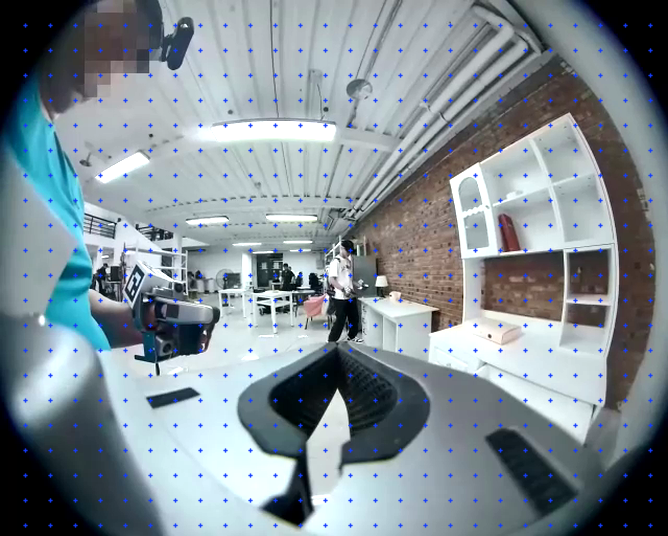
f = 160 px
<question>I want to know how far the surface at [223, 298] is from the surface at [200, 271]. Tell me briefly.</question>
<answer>~1.1m</answer>
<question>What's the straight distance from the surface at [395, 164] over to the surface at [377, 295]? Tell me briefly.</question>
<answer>Close to 2.2m.</answer>
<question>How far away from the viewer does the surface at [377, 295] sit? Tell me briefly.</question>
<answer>3.0m from the camera.</answer>
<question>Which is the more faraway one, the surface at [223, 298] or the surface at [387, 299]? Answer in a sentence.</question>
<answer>It would be the surface at [223, 298].</answer>
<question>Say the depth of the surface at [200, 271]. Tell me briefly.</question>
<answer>Somewhere near 3.9m.</answer>
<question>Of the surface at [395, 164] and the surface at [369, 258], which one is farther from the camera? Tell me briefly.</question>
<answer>Looks like the surface at [369, 258].</answer>
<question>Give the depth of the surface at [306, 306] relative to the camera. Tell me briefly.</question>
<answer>Maybe 3.2m.</answer>
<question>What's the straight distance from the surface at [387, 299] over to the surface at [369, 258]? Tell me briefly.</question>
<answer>Roughly 1.0m in a straight line.</answer>
